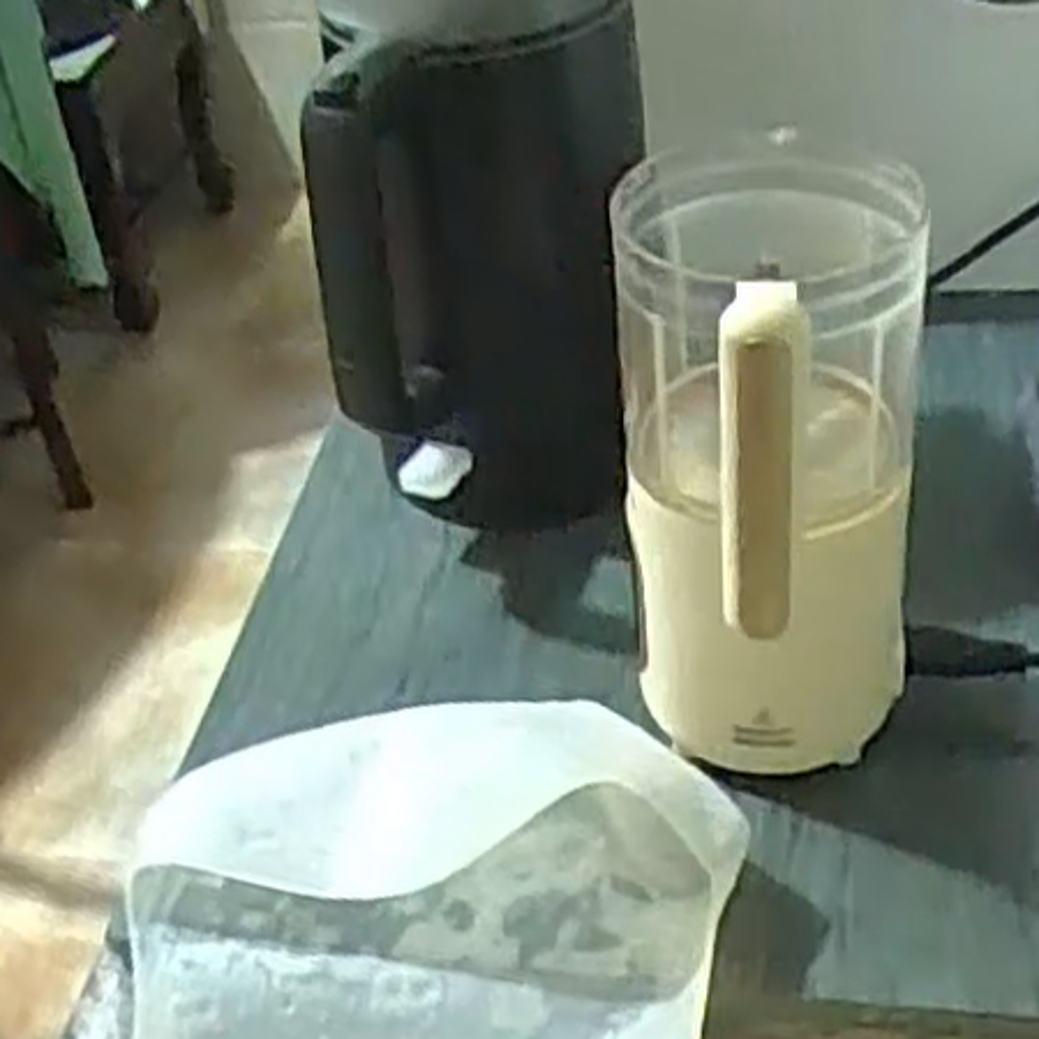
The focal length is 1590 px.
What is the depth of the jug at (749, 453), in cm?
58.0
